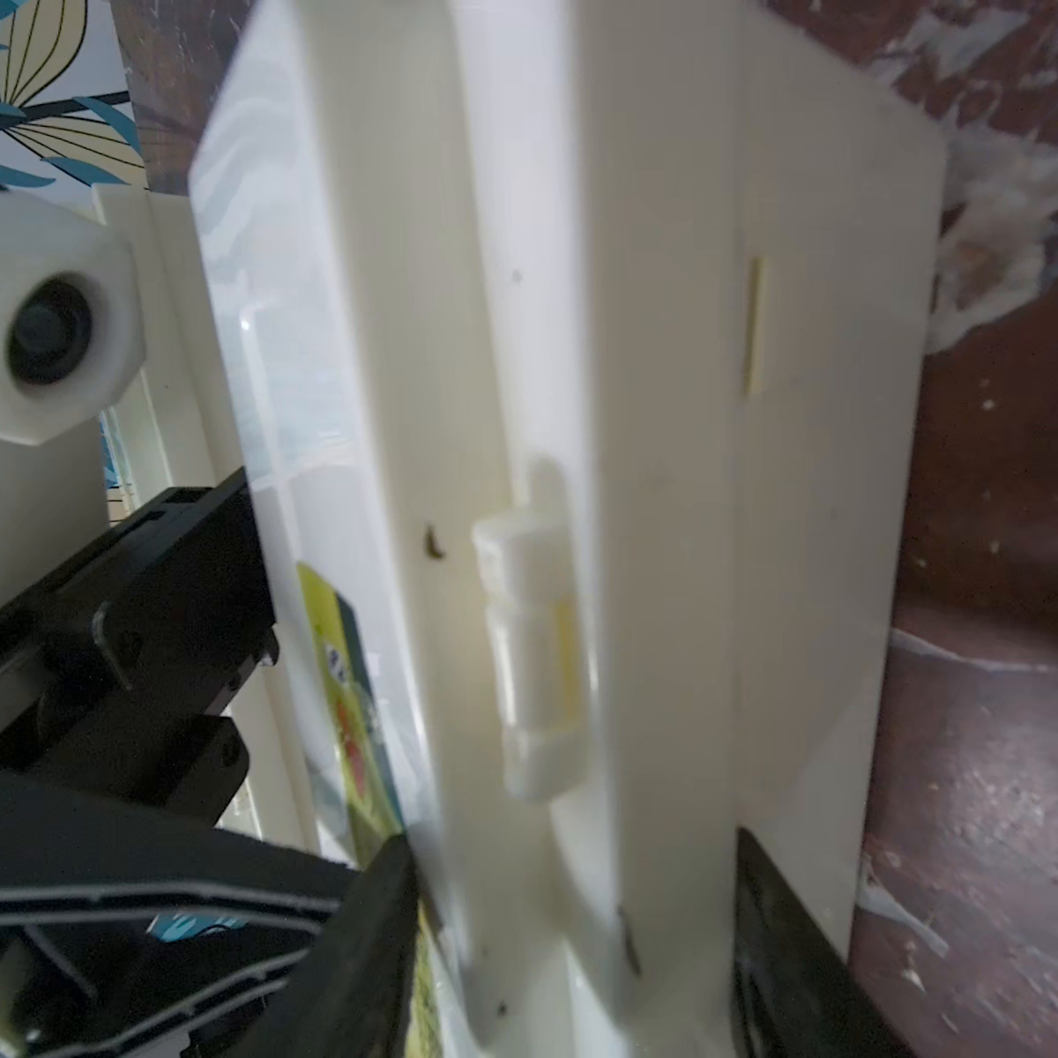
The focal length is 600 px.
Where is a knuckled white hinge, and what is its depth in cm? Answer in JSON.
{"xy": [537, 659], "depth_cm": 6.5}
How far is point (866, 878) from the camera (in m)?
0.136
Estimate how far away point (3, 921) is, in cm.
9.4
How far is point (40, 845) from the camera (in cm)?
9.4
